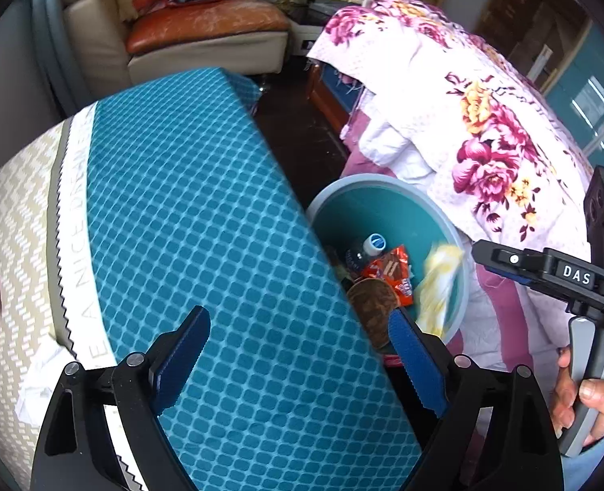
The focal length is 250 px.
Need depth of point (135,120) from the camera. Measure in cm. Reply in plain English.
About 21.8 centimeters from the camera.
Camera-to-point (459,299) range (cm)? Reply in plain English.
It's 26.8 centimeters away.
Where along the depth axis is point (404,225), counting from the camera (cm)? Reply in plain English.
Roughly 35.9 centimeters from the viewpoint.
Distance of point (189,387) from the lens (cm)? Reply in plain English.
Its depth is about 13.6 centimeters.
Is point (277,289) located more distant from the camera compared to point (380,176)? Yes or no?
No.
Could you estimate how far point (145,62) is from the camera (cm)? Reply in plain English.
It's 57.6 centimeters away.
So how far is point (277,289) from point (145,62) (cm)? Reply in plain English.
It's about 97.7 centimeters.
